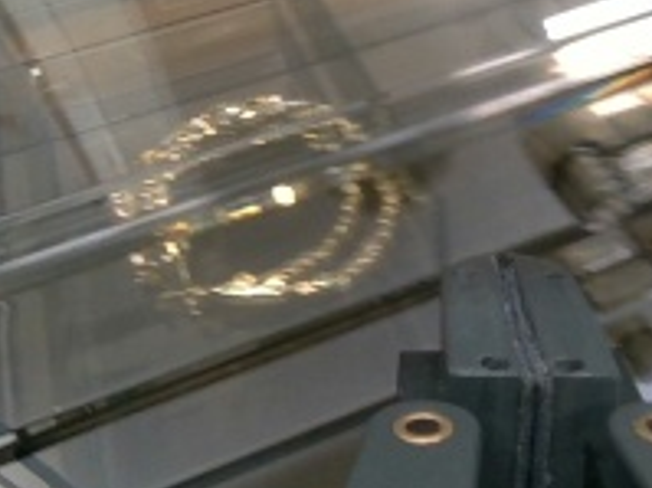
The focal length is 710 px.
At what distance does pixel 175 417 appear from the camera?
0.123 m

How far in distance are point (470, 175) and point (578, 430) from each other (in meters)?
0.043

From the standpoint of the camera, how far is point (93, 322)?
10.2 cm

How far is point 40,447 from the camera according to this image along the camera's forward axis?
11.5 centimetres

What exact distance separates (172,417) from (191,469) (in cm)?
1.9

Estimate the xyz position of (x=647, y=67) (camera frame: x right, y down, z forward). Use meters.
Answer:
(0.047, -0.026, 0.100)

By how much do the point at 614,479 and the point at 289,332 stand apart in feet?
0.205

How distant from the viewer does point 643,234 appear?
0.130 m

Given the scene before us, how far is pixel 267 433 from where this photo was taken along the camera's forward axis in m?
0.137

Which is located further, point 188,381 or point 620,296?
point 620,296

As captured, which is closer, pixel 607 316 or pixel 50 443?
pixel 50 443

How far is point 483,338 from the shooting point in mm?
84

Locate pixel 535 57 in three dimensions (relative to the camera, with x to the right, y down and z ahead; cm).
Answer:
(3.1, -2.8, 10.3)

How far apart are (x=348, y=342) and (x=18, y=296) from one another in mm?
53

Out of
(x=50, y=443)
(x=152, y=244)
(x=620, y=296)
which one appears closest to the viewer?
(x=152, y=244)

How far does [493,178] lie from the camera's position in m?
0.107

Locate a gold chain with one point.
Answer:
[260, 201]

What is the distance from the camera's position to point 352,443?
0.495 ft
